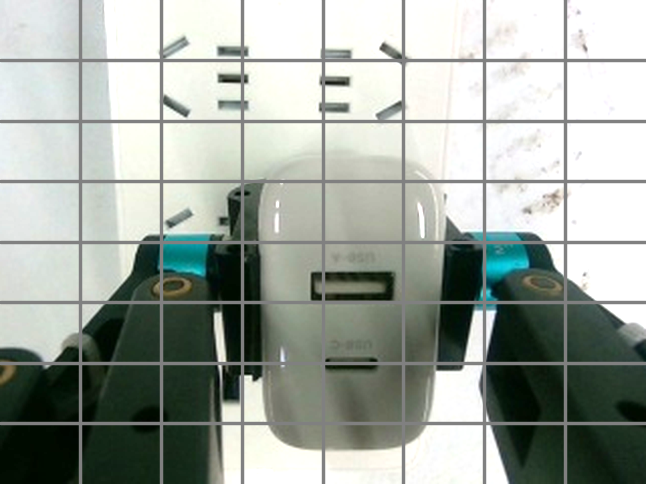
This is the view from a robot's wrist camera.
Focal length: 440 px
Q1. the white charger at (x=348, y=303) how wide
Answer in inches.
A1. 1.3

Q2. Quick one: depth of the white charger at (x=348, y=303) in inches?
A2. 3.3

